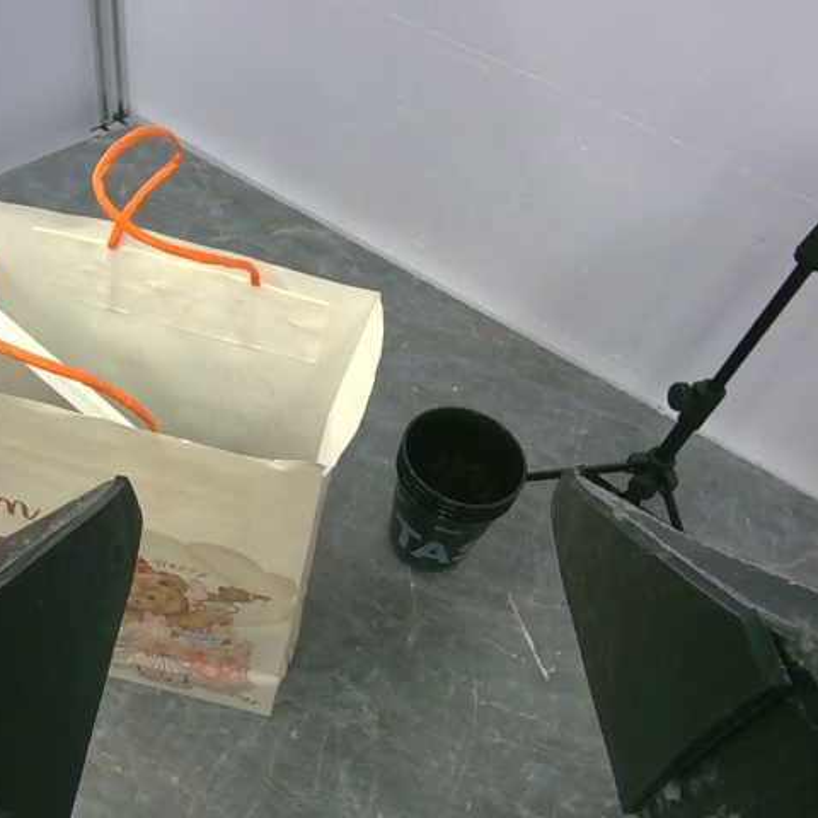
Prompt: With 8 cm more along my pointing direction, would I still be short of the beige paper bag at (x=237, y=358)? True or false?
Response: True.

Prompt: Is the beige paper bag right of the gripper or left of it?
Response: Easy: left.

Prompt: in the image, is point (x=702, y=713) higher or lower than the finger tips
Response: In the image, point (x=702, y=713) appears lower than the finger tips.

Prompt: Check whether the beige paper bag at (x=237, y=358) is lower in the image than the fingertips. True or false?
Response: False.

